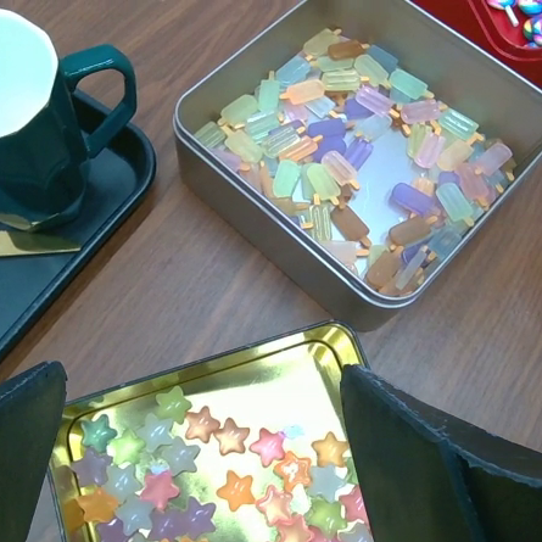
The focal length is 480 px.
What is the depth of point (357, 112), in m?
0.348
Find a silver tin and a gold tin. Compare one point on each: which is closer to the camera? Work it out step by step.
Silver tin: at (510, 110), depth ≈ 31.7 cm
Gold tin: at (278, 384), depth ≈ 28.8 cm
Comparison: 28.8 < 31.7
Closer: gold tin
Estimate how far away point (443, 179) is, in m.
0.328
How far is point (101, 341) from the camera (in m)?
0.299
